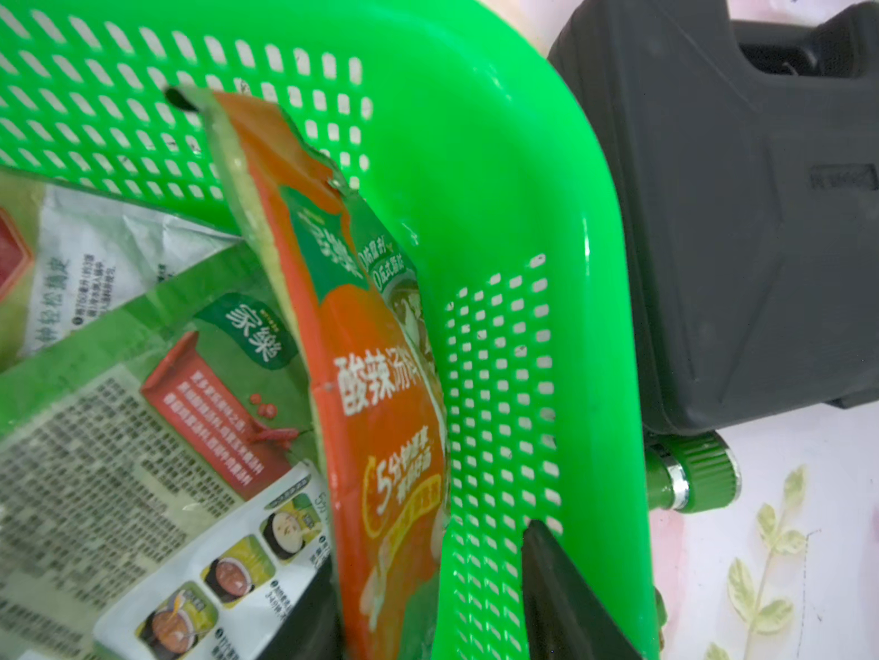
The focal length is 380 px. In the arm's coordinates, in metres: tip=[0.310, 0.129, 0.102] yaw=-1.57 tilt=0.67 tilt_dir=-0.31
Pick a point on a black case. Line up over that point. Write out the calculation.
Black case: at (798, 183)
Going straight down, the gripper lands at: (427, 517)
Gap right in the image ≈ 0.167 m
Gap up in the image ≈ 0.124 m
Image right, in the arm's axes = (cos(yaw), sin(yaw)) = (cos(-1.57), sin(-1.57)) = (0.001, -1.000)
Image up, in the arm's axes = (-sin(yaw), cos(yaw)) = (1.000, 0.001)
Move = gap right × image right + gap up × image up = 0.167 × (0.001, -1.000) + 0.124 × (1.000, 0.001) = (0.124, -0.167) m
Target = tip + move = (0.310, 0.129) + (0.124, -0.167) = (0.434, -0.038) m
Distance to move = √(0.124² + (-0.167)²) = 0.208 m
Lined up already (within 0.02 m)? 0.208 ≥ 0.02, so no
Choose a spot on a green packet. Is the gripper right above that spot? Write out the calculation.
Green packet: at (120, 509)
Going straight down, the gripper lands at: (427, 517)
Gap right in the image ≈ -0.079 m
Gap up in the image ≈ 0.008 m
Image right, in the arm's axes = (cos(yaw), sin(yaw)) = (cos(-1.57), sin(-1.57)) = (0.001, -1.000)
Image up, in the arm's axes = (-sin(yaw), cos(yaw)) = (1.000, 0.001)
Move = gap right × image right + gap up × image up = -0.079 × (0.001, -1.000) + 0.008 × (1.000, 0.001) = (0.008, 0.079) m
Target = tip + move = (0.310, 0.129) + (0.008, 0.079) = (0.318, 0.208) m
Distance to move = √(0.008² + 0.079²) = 0.079 m
Lined up (within 0.02 m)? 0.079 ≥ 0.02, so no
